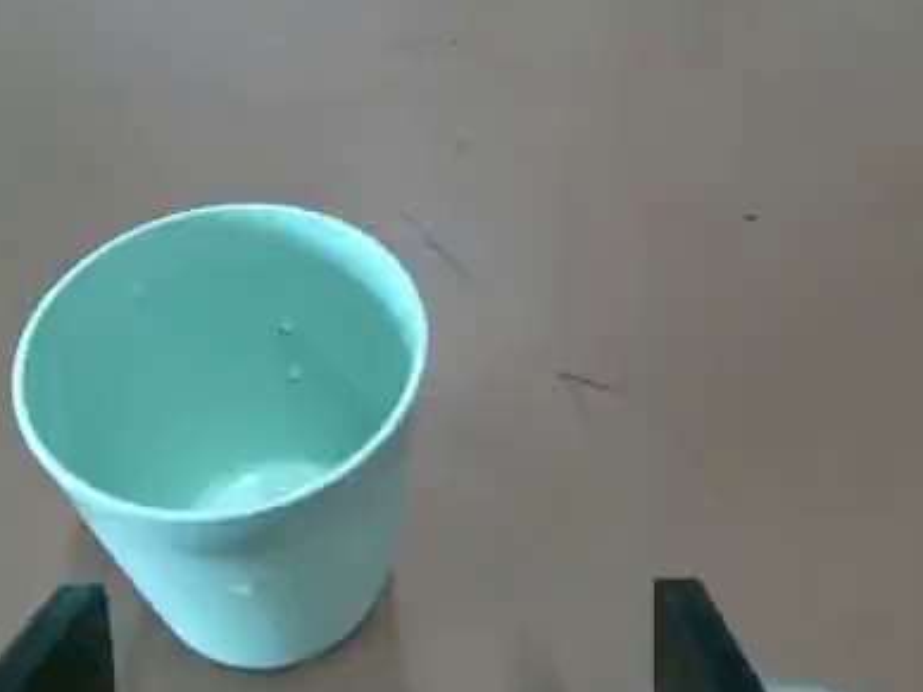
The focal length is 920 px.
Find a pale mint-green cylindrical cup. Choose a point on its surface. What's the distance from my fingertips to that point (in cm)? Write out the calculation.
Where the fingertips would meet: pixel (390, 585), depth ~ 15.6 cm
Pale mint-green cylindrical cup: pixel (217, 376), depth ~ 22.0 cm
Forward = object depth - fingertip depth = 22.0 - 15.6 = 6.4 cm
Right of the fingertips ~ -4.5 cm
Down from the fingertips ~ -2.7 cm
Straight-line distance = sqrt(forward**2 + right**2 + down**2) = sqrt(6.4**2 + (-4.5)**2 + (-2.7)**2) = 8.3 cm
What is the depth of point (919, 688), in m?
0.21
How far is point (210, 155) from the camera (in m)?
0.35
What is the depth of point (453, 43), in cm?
41.1
